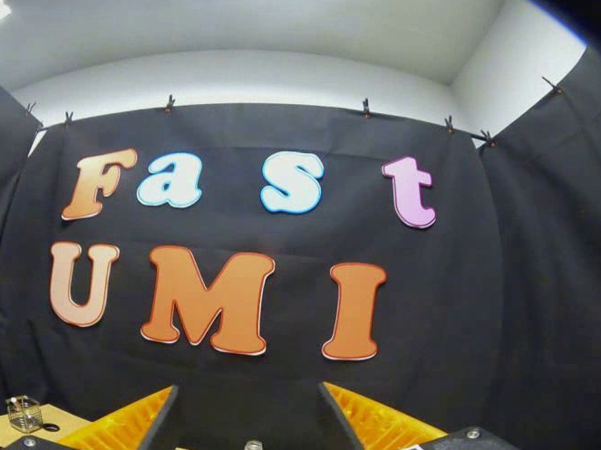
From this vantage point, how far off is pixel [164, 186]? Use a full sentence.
The distance from the camera to pixel [164, 186] comes out to 839 millimeters.
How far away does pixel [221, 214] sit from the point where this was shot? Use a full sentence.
From the viewpoint of this photo, pixel [221, 214] is 823 millimeters away.
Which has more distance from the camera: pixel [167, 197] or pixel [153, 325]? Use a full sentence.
Looking at pixel [153, 325] and pixel [167, 197], the one further back is pixel [167, 197].
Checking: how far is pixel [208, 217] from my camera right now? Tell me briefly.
Pixel [208, 217] has a depth from the camera of 814 millimeters.
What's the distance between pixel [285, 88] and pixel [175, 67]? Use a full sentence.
The direct distance between pixel [285, 88] and pixel [175, 67] works out to 837 millimeters.
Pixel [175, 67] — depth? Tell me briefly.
From the lens, pixel [175, 67] is about 1722 millimeters away.
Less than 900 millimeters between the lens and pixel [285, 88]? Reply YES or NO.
NO
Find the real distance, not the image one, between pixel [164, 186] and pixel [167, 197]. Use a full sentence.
Pixel [167, 197] lies at a distance from pixel [164, 186] of about 52 millimeters.
